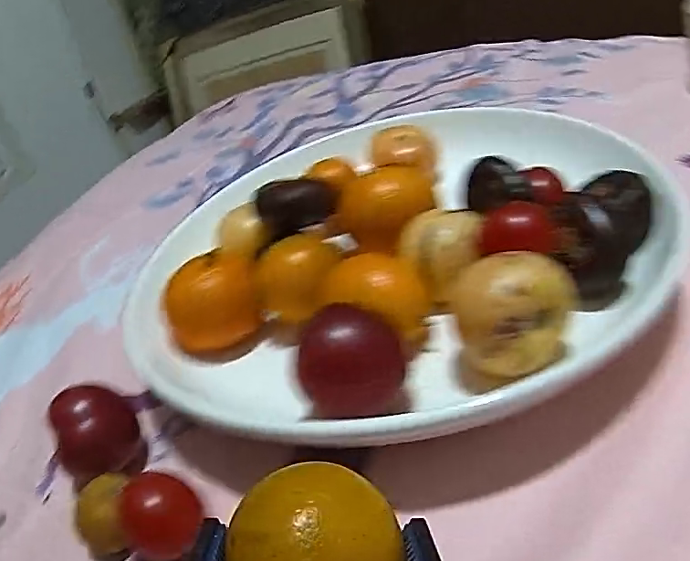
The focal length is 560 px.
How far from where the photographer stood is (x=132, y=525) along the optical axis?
0.159 metres

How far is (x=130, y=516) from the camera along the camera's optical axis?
16.0 cm

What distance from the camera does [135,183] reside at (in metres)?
0.547

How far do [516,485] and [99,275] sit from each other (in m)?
0.324

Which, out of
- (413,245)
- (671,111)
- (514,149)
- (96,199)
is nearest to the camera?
(413,245)

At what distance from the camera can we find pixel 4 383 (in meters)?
0.303

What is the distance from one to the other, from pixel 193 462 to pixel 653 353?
0.182 metres

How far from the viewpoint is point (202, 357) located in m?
0.240

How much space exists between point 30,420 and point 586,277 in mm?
277

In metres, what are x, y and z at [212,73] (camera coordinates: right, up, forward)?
(-0.371, 0.615, 1.534)

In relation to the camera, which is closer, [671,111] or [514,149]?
[514,149]

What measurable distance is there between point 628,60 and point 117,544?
0.570m

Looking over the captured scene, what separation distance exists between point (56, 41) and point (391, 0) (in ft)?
2.976

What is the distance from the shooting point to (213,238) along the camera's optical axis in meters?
0.319

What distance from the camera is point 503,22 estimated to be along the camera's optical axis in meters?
1.215

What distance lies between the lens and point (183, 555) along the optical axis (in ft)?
0.526

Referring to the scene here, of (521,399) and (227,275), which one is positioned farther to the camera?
(227,275)

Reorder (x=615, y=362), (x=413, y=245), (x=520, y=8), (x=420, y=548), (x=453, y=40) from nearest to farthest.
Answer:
(x=420, y=548)
(x=615, y=362)
(x=413, y=245)
(x=520, y=8)
(x=453, y=40)

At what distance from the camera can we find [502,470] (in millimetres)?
165

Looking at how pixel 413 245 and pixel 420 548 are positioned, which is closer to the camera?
pixel 420 548

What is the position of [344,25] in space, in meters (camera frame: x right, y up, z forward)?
(0.006, 0.656, 1.332)

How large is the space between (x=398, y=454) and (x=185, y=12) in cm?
180.6

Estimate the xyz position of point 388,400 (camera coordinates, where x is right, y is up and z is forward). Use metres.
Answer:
(0.014, -0.037, 0.173)
